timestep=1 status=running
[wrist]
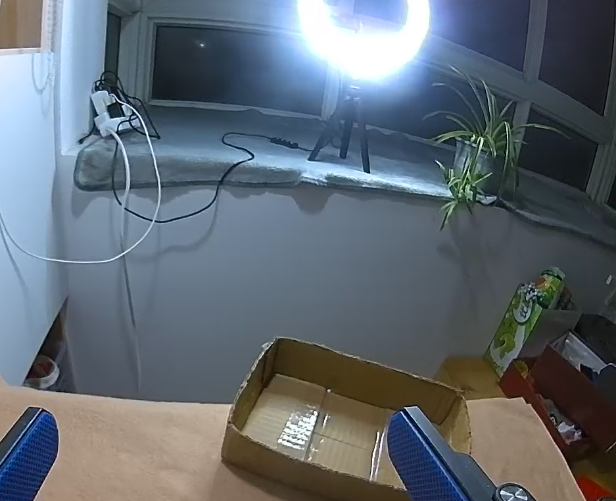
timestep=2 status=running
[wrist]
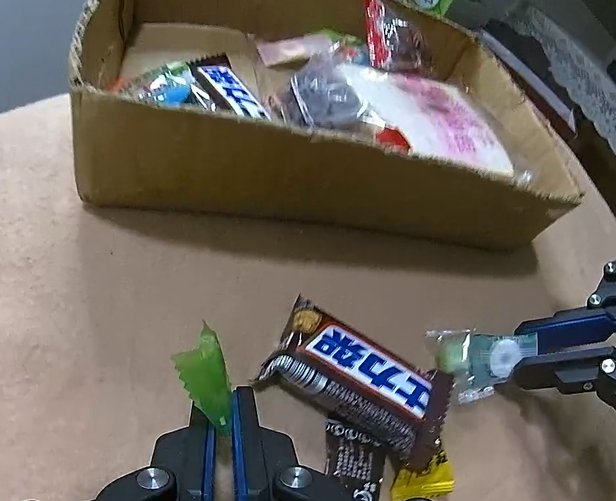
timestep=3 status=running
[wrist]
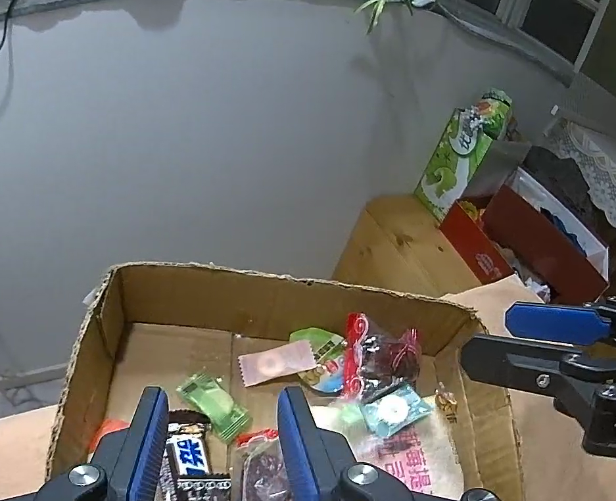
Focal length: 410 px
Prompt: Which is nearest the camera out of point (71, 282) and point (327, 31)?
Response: point (327, 31)

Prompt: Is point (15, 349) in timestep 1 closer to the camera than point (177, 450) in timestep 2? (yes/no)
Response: no

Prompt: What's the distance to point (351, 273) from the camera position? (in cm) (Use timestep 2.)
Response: ~18.0 cm

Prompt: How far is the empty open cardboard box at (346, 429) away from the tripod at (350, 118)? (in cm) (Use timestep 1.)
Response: ~60.9 cm

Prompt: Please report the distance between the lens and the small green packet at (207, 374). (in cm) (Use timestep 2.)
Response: ~10.2 cm

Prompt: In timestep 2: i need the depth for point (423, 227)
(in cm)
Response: ~19.6 cm

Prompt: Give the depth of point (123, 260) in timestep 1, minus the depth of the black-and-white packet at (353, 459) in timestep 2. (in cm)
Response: 62.4 cm

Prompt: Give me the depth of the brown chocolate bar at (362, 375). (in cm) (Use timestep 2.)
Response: ~13.3 cm

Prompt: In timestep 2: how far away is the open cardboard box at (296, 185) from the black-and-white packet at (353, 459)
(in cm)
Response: ~10.2 cm

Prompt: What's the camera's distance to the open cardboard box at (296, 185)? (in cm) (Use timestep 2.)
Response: ~14.9 cm

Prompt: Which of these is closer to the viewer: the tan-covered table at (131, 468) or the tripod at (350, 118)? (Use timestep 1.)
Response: the tan-covered table

